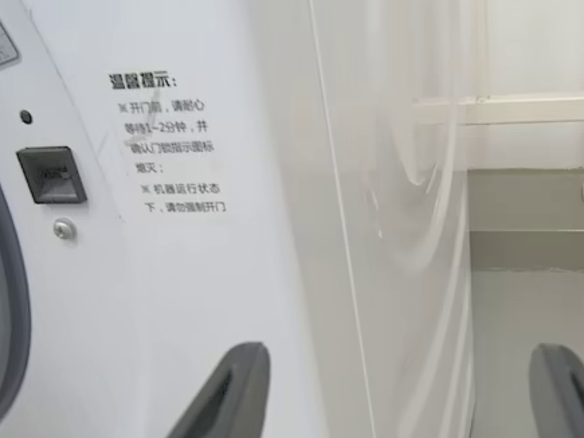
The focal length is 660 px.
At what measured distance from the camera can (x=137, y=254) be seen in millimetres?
236

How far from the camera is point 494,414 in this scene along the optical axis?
723 mm

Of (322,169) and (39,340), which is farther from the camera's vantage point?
(39,340)

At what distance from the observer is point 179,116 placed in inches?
8.12

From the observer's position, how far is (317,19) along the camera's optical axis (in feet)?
0.750

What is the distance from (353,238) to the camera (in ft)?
0.894

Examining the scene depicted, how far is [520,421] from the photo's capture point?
71.0 cm

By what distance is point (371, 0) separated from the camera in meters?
0.291

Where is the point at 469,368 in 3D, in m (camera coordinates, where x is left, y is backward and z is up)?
(-0.185, -0.671, -0.159)

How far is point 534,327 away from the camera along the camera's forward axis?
0.866 m

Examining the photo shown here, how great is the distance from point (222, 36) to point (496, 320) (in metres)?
0.784

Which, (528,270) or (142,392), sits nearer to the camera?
(142,392)

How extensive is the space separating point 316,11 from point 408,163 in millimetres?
164

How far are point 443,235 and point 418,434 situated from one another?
156 mm

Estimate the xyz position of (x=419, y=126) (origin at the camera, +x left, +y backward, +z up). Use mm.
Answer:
(-79, -406, 57)

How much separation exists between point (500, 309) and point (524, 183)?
279mm

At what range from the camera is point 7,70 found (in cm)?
24.2

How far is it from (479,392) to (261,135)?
2.118 ft

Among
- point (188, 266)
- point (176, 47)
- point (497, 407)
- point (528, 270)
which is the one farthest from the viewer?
point (528, 270)

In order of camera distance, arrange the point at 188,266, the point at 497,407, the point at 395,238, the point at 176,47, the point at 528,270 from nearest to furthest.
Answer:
the point at 176,47 → the point at 188,266 → the point at 395,238 → the point at 497,407 → the point at 528,270

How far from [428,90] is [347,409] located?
0.238 metres

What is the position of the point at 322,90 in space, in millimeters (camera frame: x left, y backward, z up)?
(-11, -235, 45)

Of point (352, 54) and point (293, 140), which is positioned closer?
point (293, 140)
